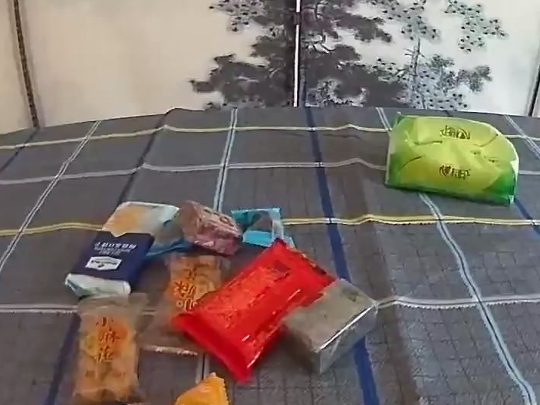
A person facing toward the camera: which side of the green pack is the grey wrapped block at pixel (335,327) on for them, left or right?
right
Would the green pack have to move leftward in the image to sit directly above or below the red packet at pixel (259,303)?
yes
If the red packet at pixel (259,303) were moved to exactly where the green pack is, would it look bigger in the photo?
no
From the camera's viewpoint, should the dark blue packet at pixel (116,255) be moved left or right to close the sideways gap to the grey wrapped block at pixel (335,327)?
right
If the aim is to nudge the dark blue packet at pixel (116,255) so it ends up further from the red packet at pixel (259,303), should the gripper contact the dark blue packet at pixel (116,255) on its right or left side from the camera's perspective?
right
